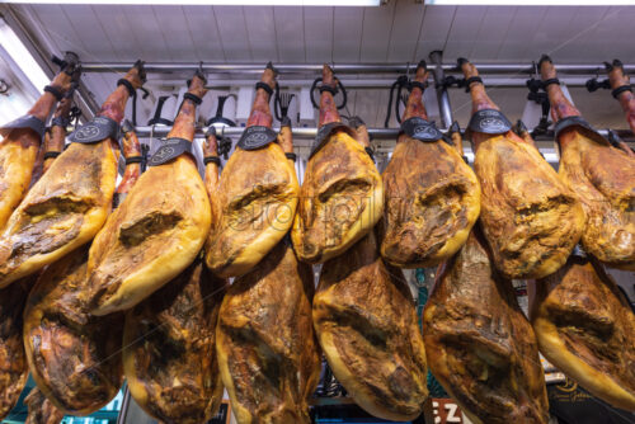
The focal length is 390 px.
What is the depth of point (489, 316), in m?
0.891
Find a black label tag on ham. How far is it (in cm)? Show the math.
Location: (582, 125)
Opposite edges: (556, 122), (607, 140)
Size in the image = √((607 − 556)² + (140 − 122)²) = 54 px
Physical size ≈ 16.4 cm
Distance = focal length × physical size ÷ size in the image = 390 × 16.4 ÷ 54 = 118.4 cm
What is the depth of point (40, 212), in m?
0.982
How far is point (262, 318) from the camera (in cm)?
87.7
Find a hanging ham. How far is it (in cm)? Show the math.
Location: (71, 326)
Opposite edges: (61, 410), (130, 131)
Size in the image = √((130 − 61)² + (410 − 131)²) = 287 px
Physical size ≈ 69.3 cm
Distance = focal length × physical size ÷ size in the image = 390 × 69.3 ÷ 287 = 94.2 cm
